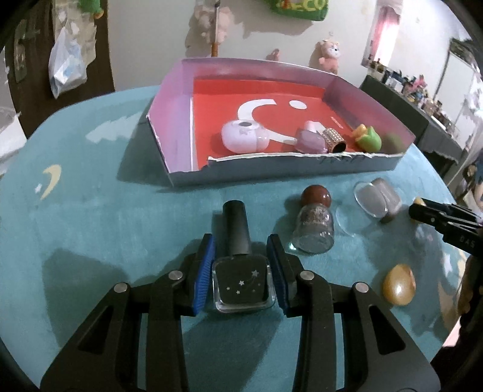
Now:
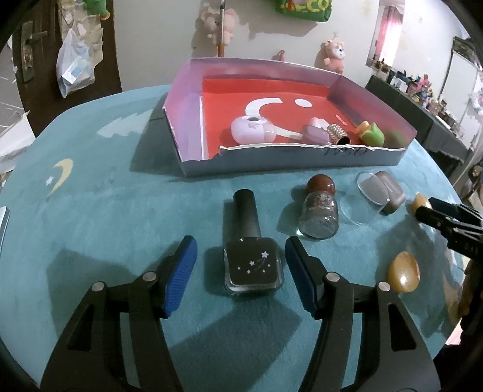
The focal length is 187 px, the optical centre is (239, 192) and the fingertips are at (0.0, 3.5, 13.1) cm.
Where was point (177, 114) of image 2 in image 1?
[165, 119]
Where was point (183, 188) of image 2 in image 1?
[171, 199]
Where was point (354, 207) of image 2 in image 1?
[350, 218]
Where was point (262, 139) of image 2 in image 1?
[253, 147]
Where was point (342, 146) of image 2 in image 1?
[339, 154]
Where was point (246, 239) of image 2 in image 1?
[236, 256]
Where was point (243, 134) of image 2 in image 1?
[234, 141]
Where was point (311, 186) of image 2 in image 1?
[306, 198]
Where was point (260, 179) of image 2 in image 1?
[251, 189]
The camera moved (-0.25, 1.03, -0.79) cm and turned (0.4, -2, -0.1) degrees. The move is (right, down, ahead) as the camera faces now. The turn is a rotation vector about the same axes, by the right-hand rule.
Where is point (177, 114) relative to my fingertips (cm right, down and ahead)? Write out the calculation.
Same point in image 1: (165, 119)
Lens distortion: too large to triangulate
Estimated depth ≈ 14.4 cm
Right of the camera ≈ -5.3 cm
Down from the camera ≈ -6.6 cm
From the fingertips = (right, down, depth) − fingertips = (-5.3, -6.6, 14.4) − (0.0, 3.5, 13.1) = (-5.3, -10.1, 1.3) cm
Between the fingers? no
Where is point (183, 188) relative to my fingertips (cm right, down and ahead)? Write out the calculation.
Same point in image 1: (171, 199)
Lens distortion: small
Corrected for the turn = (171, 199) rotated by (-0.4, 2, 0.1) degrees = (178, 200)
Shift in y = 200 − 188 = 12 px
Pixels from centre = 200 − 192 = 8 px
Depth = (focal length × move down − pixels from centre × move ahead) / shift = (187 × 1.03 − 8 × (-0.79)) / 12 = (192.61 − (-6.32)) / 12 = 198.93 / 12 = 16.6 cm
Right of the camera ≈ -5.2 cm
Down from the camera ≈ -0.3 cm
From the fingertips = (right, down, depth) − fingertips = (-5.2, -0.3, 16.6) − (0.0, 3.5, 13.1) = (-5.2, -3.8, 3.5) cm
Between the fingers? no
